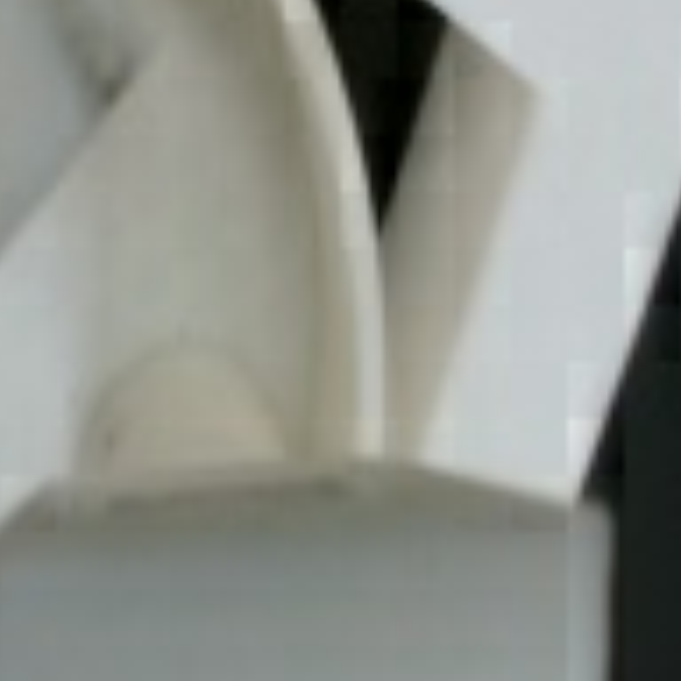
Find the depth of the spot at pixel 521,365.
about 143 millimeters

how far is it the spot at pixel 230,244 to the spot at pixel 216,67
about 14 millimeters

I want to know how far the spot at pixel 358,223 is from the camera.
about 133 millimeters

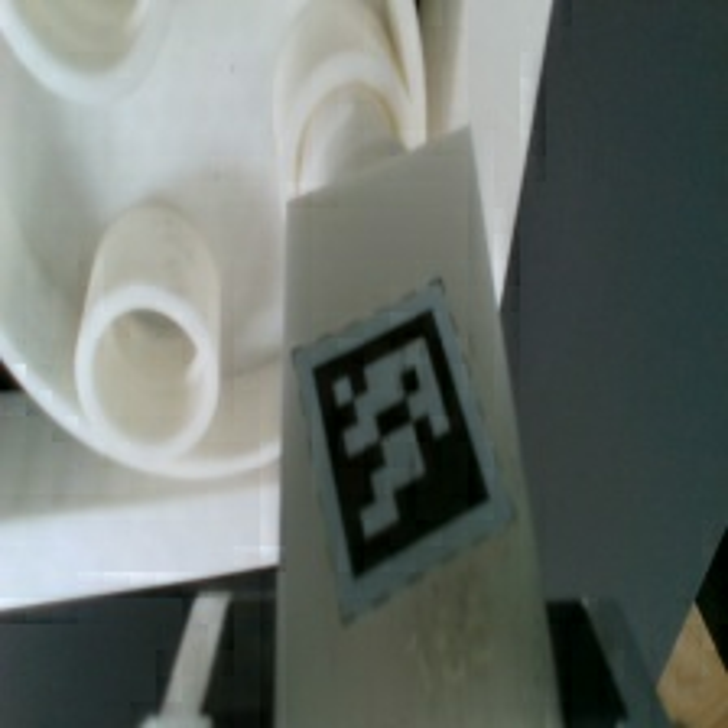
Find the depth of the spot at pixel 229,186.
about 131 millimeters

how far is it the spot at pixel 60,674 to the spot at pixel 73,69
about 165 millimeters

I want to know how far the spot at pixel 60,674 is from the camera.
about 205 millimeters

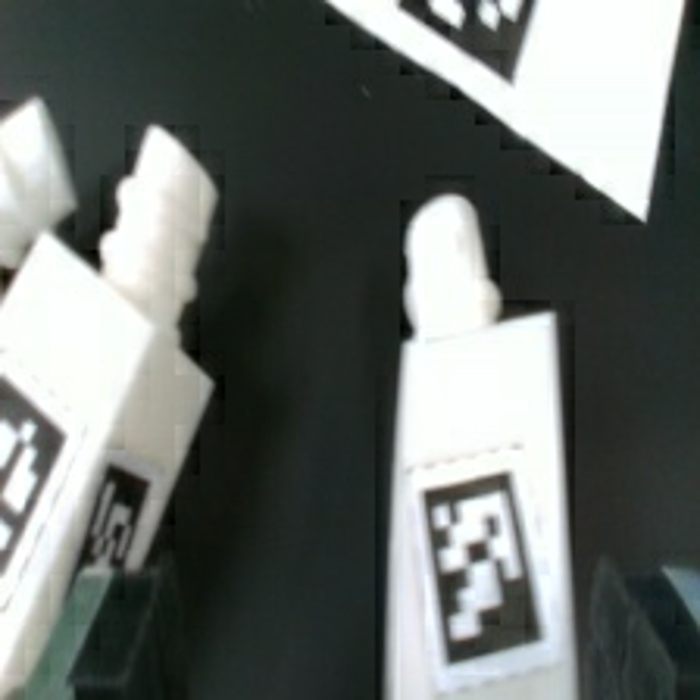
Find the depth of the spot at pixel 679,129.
about 177 millimeters

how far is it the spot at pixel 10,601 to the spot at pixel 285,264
about 89 millimeters

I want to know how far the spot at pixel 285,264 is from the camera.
about 162 millimeters

